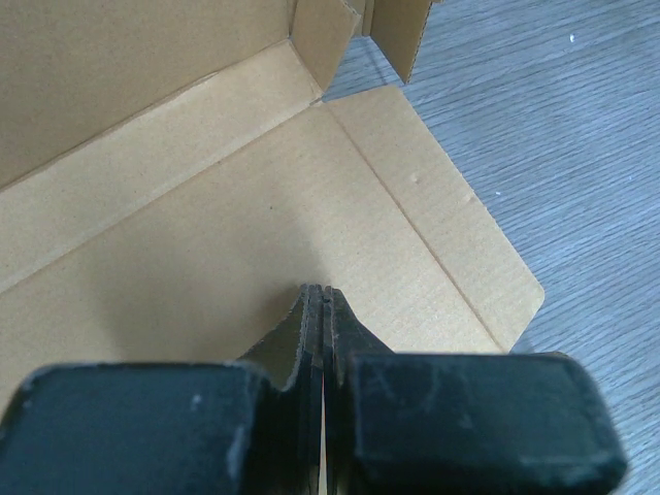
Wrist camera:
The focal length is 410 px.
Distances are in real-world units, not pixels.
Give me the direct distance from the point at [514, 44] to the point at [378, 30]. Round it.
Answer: 8 centimetres
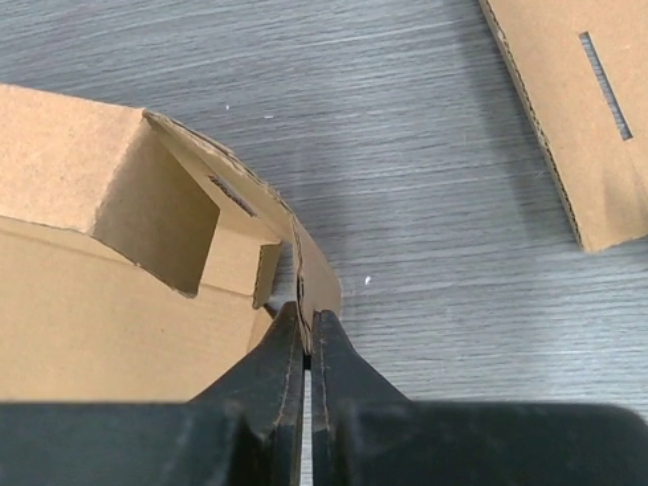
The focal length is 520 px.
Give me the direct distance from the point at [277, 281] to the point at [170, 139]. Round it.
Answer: 13 centimetres
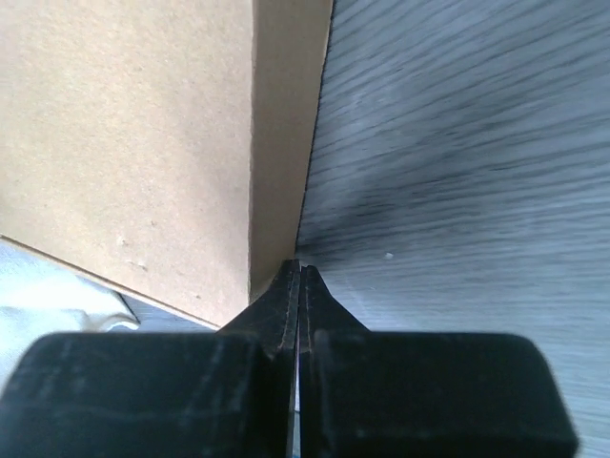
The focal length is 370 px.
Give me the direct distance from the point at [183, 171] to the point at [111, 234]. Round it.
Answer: 6 centimetres
